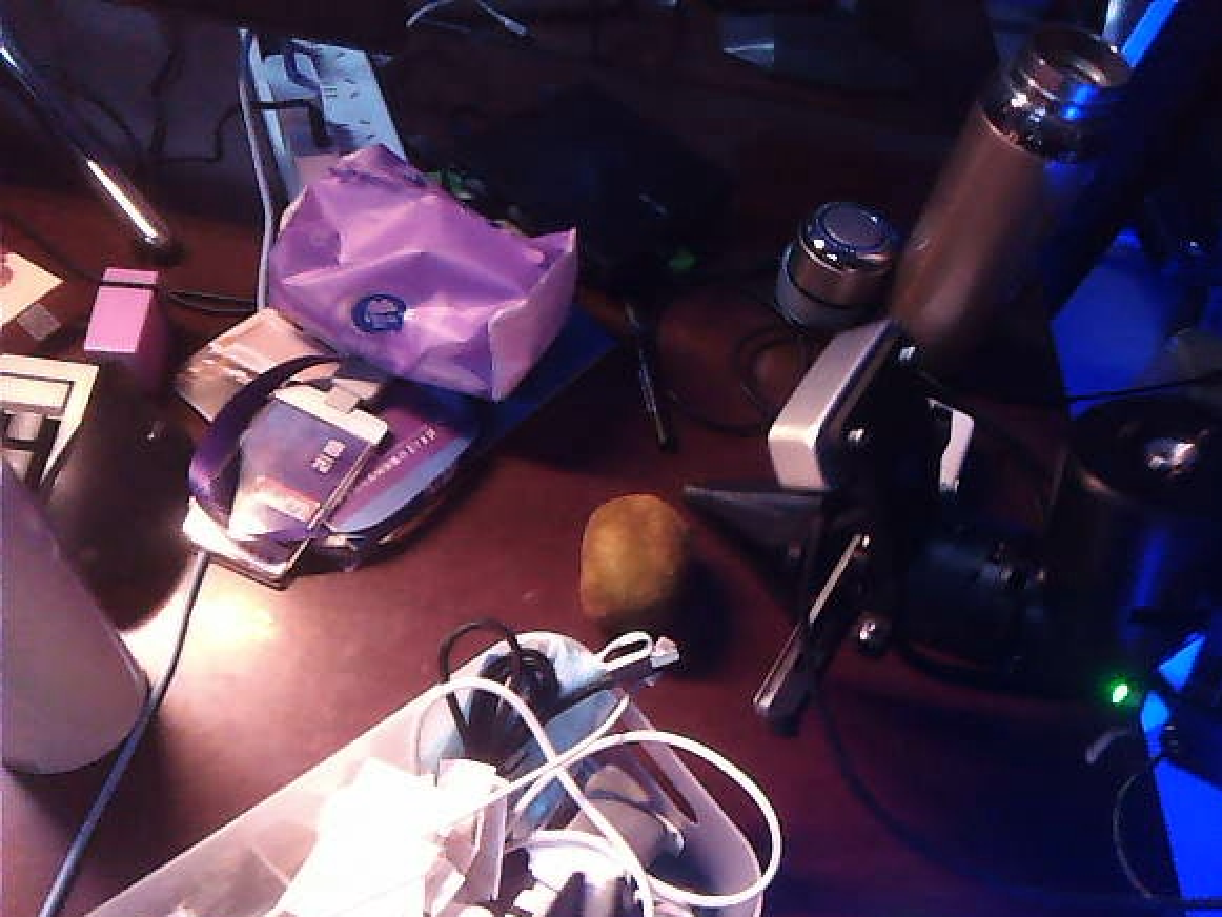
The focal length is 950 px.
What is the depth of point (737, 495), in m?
0.414
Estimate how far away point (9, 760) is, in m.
0.397
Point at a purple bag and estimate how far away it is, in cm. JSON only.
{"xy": [390, 272], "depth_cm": 49.0}
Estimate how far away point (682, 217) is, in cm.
63.3
